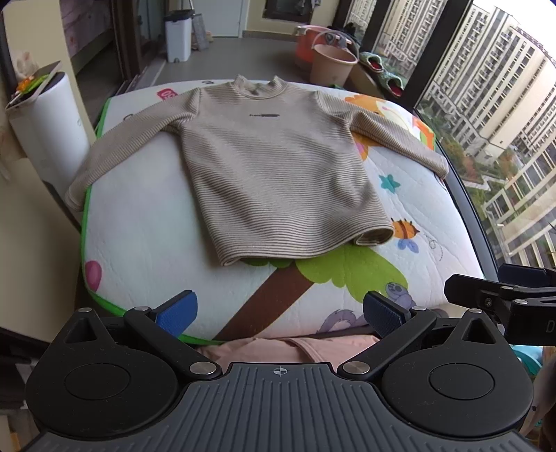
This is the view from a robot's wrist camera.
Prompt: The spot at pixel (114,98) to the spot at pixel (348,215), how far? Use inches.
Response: About 21.8 inches.

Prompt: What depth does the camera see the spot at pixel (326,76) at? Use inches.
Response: The depth is 55.5 inches.

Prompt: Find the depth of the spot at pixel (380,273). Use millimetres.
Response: I'd say 334 millimetres.

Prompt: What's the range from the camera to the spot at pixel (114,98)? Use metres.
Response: Estimated at 0.446 metres.

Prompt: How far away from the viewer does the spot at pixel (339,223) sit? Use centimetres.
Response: 34.2 centimetres, roughly.

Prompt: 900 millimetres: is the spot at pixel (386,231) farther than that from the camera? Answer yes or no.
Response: No.

